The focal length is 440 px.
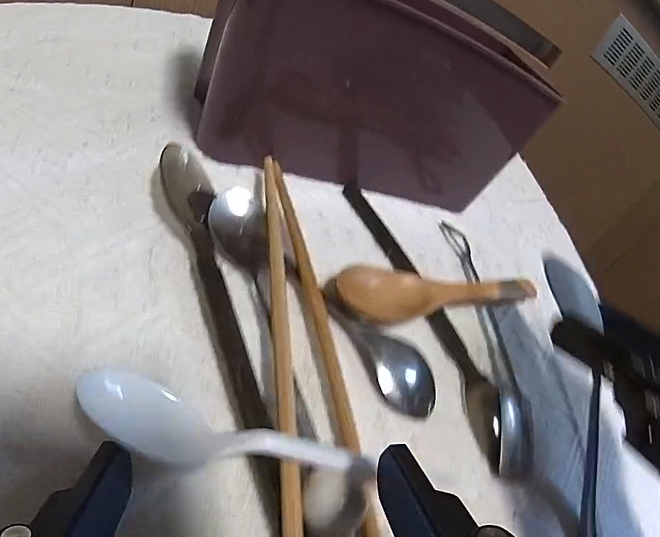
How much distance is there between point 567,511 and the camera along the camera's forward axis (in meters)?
0.17

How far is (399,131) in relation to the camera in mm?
210

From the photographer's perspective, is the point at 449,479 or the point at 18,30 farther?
the point at 18,30

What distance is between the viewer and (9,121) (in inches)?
6.40

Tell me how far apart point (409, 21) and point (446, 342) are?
141mm

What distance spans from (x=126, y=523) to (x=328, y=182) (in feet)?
0.61

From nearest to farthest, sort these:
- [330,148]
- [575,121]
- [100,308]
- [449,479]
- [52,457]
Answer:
[52,457]
[100,308]
[449,479]
[330,148]
[575,121]

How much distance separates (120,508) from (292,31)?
0.560 ft

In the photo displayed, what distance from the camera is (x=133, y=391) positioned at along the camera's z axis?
11.7 centimetres

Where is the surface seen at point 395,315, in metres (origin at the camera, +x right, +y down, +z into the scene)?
(0.027, 0.019, 0.180)

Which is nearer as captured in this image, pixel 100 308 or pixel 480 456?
pixel 100 308

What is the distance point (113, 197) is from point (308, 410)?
0.376 ft

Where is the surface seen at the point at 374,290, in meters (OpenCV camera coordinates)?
(0.018, 0.008, 0.177)

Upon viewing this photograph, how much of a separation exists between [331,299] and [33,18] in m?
0.30

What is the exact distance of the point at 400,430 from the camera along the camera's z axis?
15.6cm

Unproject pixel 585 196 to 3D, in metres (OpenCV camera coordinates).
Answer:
(0.433, -0.133, 0.639)

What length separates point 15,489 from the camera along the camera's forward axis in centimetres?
8.5

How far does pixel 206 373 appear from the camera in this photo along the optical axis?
135 mm

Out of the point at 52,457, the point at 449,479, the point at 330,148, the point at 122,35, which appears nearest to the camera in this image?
the point at 52,457

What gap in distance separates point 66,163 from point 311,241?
0.12 m

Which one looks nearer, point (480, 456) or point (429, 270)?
point (480, 456)

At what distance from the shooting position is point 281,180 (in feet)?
0.65

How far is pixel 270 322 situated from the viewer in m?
0.16
